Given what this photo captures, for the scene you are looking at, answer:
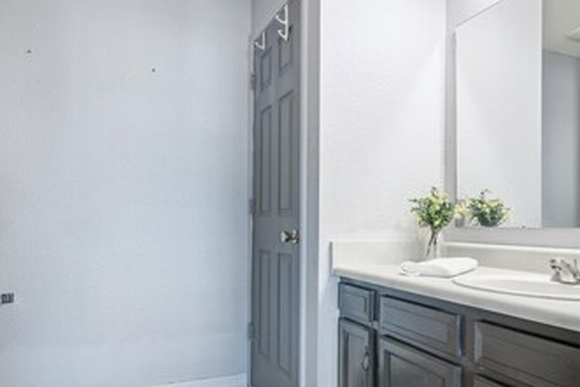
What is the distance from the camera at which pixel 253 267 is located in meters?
2.70

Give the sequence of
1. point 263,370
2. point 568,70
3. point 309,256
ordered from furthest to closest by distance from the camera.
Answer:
1. point 263,370
2. point 309,256
3. point 568,70

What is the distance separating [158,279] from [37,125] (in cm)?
98

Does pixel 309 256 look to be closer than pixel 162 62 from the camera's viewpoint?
Yes

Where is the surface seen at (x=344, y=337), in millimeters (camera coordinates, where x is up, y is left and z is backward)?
(-583, -225, -1793)

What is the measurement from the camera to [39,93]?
8.10 feet

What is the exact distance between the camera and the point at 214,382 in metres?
2.61

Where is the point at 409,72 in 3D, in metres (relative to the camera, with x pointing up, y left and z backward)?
(0.53, -0.54, -2.04)

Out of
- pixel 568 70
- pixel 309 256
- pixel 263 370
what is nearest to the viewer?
pixel 568 70

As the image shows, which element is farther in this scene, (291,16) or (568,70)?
(291,16)

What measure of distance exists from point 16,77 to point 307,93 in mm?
1488

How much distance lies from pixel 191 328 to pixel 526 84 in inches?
82.2

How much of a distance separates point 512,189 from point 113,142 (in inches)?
78.7

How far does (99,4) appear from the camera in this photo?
2.60m

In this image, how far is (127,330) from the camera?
2.51 metres

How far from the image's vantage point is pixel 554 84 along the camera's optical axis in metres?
1.58

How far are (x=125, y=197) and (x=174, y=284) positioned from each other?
546 mm

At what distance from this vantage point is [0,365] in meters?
2.33

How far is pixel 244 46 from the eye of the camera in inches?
111

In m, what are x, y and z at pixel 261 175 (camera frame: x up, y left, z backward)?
(0.09, 0.14, -2.57)

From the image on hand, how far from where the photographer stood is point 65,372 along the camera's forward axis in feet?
7.91

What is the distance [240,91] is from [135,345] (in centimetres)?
155
